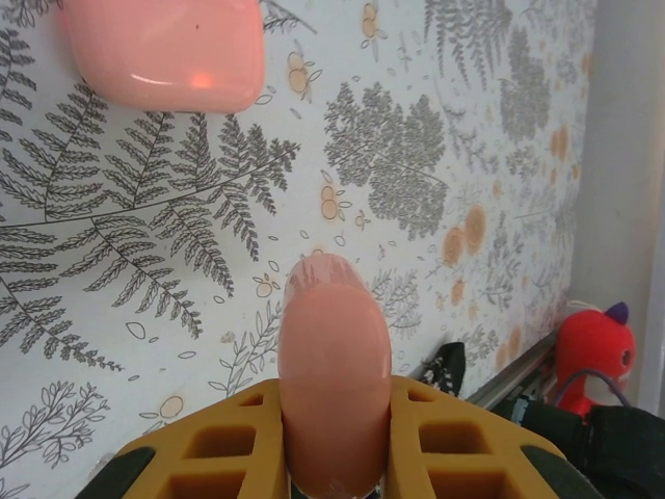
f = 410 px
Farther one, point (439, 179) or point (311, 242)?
point (439, 179)
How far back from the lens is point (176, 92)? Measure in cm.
about 11.9 centimetres
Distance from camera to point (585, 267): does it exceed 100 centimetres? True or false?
false
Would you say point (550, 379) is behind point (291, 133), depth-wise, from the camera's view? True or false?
true
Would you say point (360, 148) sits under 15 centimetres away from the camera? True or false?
false
